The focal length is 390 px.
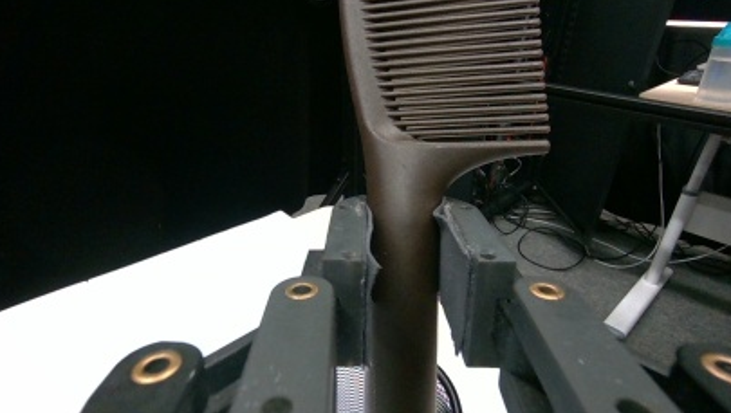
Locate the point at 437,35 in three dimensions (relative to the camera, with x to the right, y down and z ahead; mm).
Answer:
(16, -38, 88)

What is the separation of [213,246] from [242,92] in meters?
0.641

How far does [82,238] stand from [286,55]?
2.234 feet

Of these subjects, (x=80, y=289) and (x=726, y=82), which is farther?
(x=726, y=82)

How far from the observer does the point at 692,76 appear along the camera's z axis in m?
1.057

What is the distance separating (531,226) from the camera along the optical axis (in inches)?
71.45

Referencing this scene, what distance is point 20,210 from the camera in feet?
2.357

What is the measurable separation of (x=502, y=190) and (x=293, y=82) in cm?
119.1

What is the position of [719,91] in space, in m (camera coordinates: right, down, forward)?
(0.787, -0.257, 0.860)

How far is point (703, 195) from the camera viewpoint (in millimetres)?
1248

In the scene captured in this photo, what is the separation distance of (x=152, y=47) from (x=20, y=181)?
1.172ft

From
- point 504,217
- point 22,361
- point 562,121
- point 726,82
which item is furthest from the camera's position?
point 504,217

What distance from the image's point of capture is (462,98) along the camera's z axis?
0.087 m

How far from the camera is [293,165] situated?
1.209 metres

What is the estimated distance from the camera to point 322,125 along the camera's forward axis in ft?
4.302

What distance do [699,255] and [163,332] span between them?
1.871 metres

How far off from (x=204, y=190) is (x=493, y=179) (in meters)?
1.303

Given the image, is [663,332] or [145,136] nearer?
[145,136]

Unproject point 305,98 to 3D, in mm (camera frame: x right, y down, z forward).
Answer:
(-179, -328, 1188)

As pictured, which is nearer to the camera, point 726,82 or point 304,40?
point 726,82

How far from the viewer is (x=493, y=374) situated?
325mm

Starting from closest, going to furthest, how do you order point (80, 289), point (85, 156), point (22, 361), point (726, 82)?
point (22, 361), point (80, 289), point (85, 156), point (726, 82)

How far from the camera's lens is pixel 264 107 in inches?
42.54
